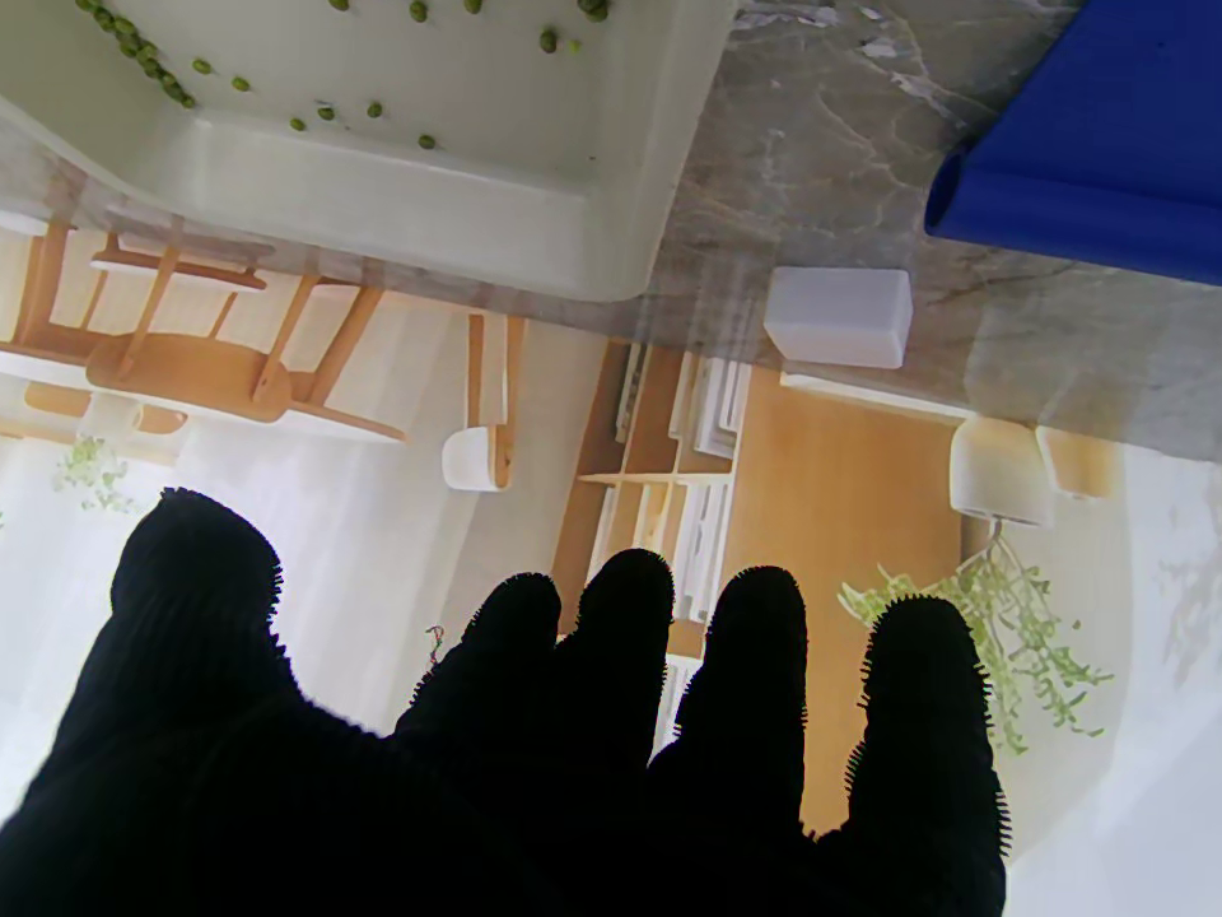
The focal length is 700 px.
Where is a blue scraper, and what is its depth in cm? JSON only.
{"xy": [1162, 153], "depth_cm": 17.8}
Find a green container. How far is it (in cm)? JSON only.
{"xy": [404, 196], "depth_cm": 29.1}
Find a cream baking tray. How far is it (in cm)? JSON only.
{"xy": [463, 215], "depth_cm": 29.0}
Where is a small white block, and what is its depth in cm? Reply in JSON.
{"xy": [840, 316], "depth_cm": 31.1}
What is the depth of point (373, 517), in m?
0.492
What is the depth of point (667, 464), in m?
0.498
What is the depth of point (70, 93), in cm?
24.2
